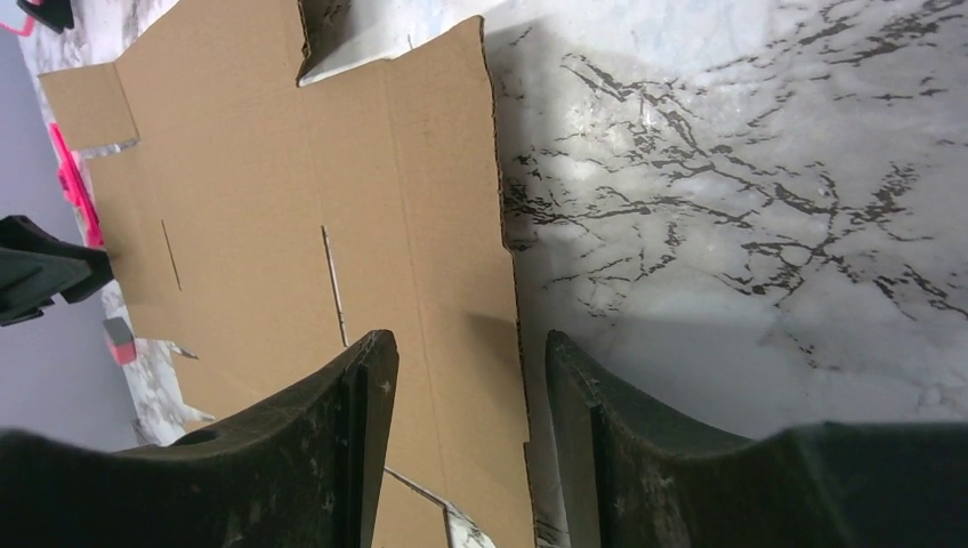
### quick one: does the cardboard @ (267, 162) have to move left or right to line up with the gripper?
right

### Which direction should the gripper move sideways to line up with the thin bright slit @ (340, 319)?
left

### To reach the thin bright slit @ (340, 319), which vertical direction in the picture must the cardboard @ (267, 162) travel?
down

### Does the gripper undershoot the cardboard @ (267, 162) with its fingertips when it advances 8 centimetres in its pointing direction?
Yes.

